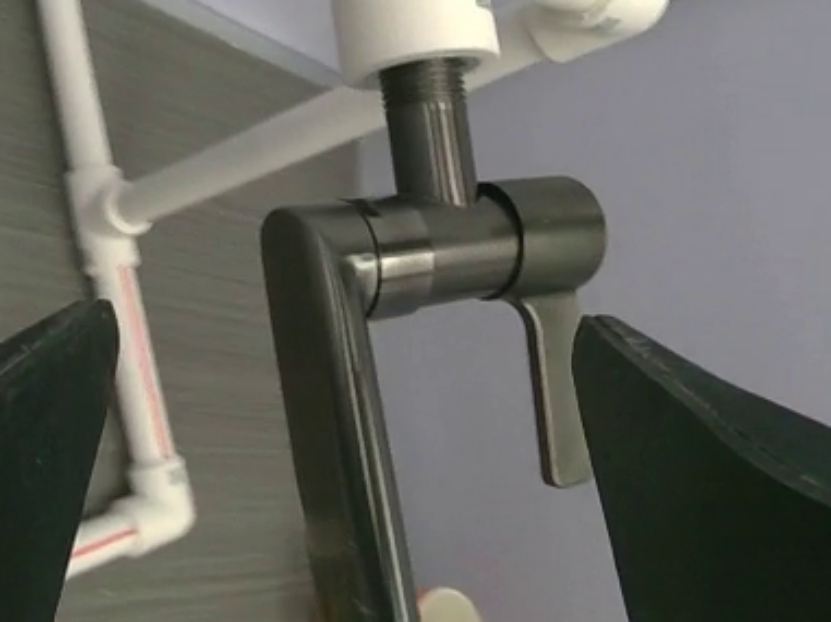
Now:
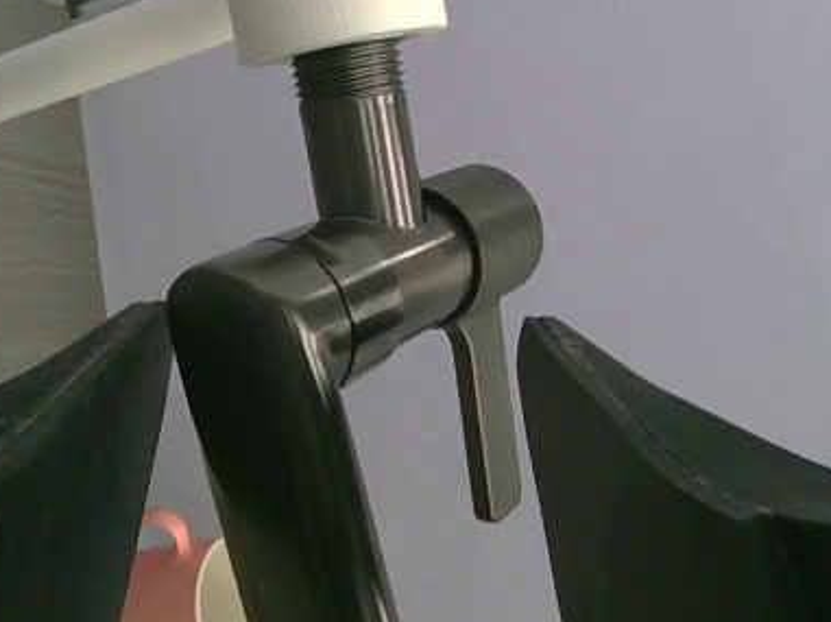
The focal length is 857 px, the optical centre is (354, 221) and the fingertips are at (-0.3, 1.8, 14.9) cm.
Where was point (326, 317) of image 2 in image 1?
[355, 255]
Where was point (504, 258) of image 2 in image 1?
[551, 246]
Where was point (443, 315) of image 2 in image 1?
[492, 284]
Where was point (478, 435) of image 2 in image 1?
[543, 404]
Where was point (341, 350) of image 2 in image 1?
[364, 283]
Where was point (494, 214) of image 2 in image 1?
[560, 215]
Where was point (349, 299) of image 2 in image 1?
[381, 246]
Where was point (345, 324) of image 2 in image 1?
[372, 263]
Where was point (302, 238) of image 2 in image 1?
[361, 204]
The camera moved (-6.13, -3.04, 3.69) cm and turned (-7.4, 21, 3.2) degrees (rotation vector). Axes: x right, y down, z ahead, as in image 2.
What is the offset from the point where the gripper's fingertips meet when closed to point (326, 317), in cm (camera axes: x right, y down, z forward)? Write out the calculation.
In image 1: (355, 255)
Lens distortion: small
With the camera's turn undone = (355, 255) rotated by (7.4, -21, -3.2) degrees = (24, 151)
Parallax in x = 24 - 326 = -302 px
Pixels from centre = 24 - 354 = -330 px
Depth = (focal length * move right - pixels from centre * move ahead) / parallax = (857 * (-6.13) - (-330) * 3.69) / (-302) = (-5253.41 - (-1217.7)) / (-302) = -4035.71 / (-302) = 13.4 cm
Right of the camera = (x - centre x) * depth / focal length = (326 - 354) * 13.4 / 857 = -0.4 cm
Down from the camera = (y - centre y) * depth / focal length = (317 - 221) * 13.4 / 857 = 1.5 cm
Offset = (right, down, depth) - fingertips = (-0.4, 1.5, 13.4) - (-0.3, 1.8, 14.9) = (-0.1, -0.3, -1.5) cm
Is that point where the fingertips would close? maybe
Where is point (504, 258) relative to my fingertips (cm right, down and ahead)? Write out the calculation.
In image 1: (551, 246)
Lens distortion: small
With the camera's turn undone = (551, 246) rotated by (7.4, -21, -3.2) degrees = (231, 132)
Parallax in x = 231 - 504 = -273 px
Pixels from centre = 231 - 354 = -123 px
Depth = (focal length * move right - pixels from centre * move ahead) / parallax = (857 * (-6.13) - (-123) * 3.69) / (-273) = (-5253.41 - (-453.87)) / (-273) = -4799.54 / (-273) = 17.6 cm
Right of the camera = (x - centre x) * depth / focal length = (504 - 354) * 17.6 / 857 = 3.1 cm
Down from the camera = (y - centre y) * depth / focal length = (258 - 221) * 17.6 / 857 = 0.8 cm
Offset = (right, down, depth) - fingertips = (3.1, 0.8, 17.6) - (-0.3, 1.8, 14.9) = (3.4, -1.0, 2.7) cm
Is that point where the fingertips would close? no
